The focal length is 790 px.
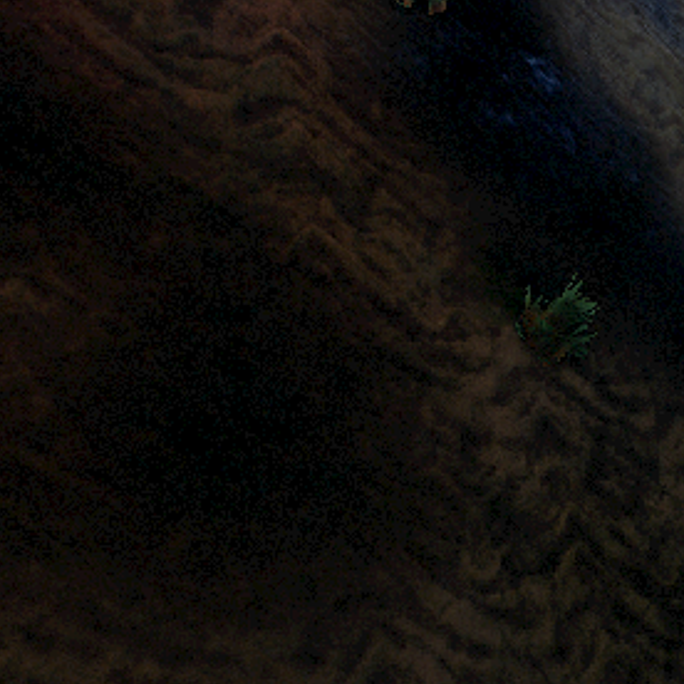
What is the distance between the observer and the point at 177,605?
274 centimetres

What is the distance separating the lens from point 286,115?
4.61 metres

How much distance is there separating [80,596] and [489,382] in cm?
251

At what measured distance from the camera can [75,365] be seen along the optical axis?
3.11 meters

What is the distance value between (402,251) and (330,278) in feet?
1.97

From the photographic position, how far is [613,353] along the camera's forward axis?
17.1 ft

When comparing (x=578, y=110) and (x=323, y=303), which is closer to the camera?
(x=323, y=303)

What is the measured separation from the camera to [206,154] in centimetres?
414

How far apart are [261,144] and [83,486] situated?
2.21m

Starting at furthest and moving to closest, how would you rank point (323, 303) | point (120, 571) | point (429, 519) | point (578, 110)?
point (578, 110), point (323, 303), point (429, 519), point (120, 571)

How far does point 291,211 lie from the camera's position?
13.8 feet

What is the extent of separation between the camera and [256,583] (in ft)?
9.63

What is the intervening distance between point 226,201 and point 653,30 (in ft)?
20.5

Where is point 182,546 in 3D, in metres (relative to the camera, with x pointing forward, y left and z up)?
(2.86, 0.59, -0.77)

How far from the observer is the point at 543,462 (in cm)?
425

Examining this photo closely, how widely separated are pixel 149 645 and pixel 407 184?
10.4 ft

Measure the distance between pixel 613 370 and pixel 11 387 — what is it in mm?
3658

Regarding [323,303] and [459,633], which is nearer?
[459,633]

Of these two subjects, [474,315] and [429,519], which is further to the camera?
[474,315]

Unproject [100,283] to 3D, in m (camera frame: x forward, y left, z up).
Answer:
(3.38, 0.99, 0.20)

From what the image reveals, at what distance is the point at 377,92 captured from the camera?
5239mm

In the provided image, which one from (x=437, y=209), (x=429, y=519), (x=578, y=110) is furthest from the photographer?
(x=578, y=110)

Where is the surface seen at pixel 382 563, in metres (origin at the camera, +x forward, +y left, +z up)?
(3.31, -0.18, -0.97)
